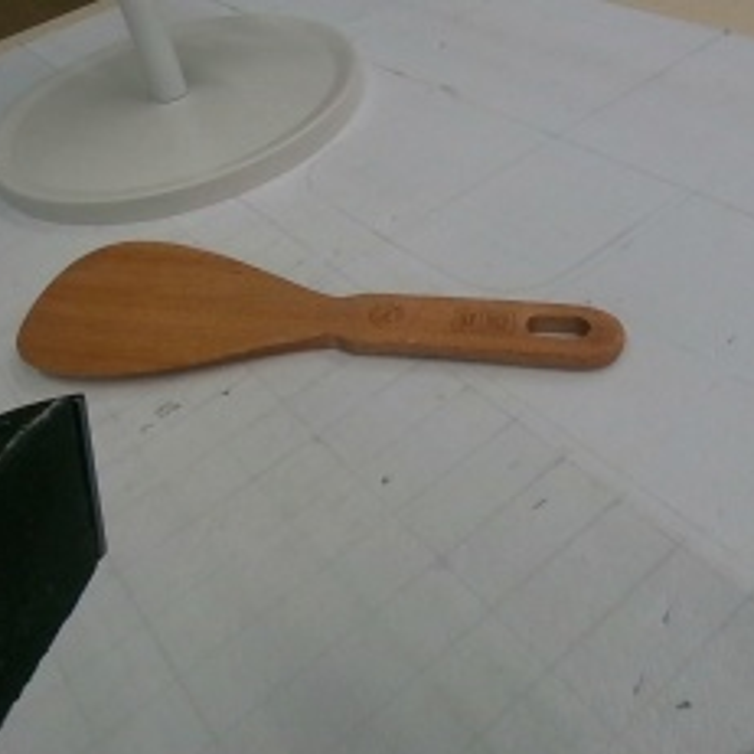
Is it the wooden spatula or the handle at (481, 331) that's farther from the camera?
the wooden spatula
what length is the handle at (481, 331)
In inches, please. Roughly is fine.
Best guess, 4 inches.
Find the distance between the wooden spatula at (155, 308) and the handle at (481, 331). In inches, please. Roughly is fine.
That's roughly 5 inches.
